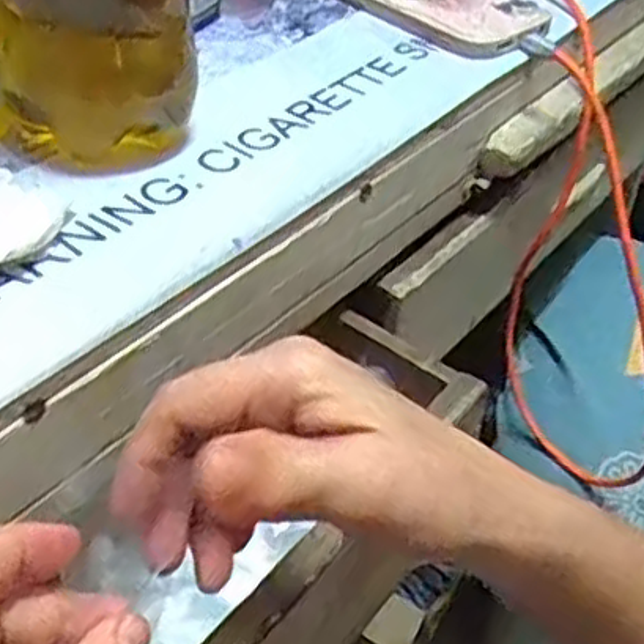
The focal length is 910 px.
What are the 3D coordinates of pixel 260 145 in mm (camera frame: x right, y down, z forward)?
(-31, -89, 457)

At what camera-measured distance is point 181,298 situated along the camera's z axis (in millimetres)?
375

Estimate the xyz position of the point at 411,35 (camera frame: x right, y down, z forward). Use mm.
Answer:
(55, -175, 548)

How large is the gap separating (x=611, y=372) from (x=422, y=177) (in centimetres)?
29.6

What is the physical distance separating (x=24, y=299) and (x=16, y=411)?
4.9 centimetres

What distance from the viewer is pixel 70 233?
38.9 cm

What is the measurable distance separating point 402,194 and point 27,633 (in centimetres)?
32.7

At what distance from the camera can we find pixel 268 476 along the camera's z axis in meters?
0.230

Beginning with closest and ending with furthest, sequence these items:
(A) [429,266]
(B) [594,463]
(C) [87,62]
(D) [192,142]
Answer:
(C) [87,62] → (D) [192,142] → (A) [429,266] → (B) [594,463]

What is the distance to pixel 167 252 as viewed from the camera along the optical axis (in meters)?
0.383

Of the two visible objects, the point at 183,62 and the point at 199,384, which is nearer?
the point at 199,384

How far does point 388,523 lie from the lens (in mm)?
251

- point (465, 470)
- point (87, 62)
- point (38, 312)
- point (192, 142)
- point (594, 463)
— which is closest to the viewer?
point (465, 470)

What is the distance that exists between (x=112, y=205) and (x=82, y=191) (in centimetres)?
1.5

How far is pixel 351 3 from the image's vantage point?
58.0 centimetres

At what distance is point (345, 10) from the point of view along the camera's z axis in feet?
1.891

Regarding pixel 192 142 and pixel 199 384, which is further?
pixel 192 142

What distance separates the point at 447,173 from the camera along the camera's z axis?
1.769ft

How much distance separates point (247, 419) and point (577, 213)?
480 mm

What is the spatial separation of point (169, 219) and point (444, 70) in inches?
8.41

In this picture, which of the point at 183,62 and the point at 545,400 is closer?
the point at 183,62

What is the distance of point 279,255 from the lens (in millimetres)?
426

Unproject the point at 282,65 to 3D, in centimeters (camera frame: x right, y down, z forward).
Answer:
(-2.3, -14.8, 51.8)
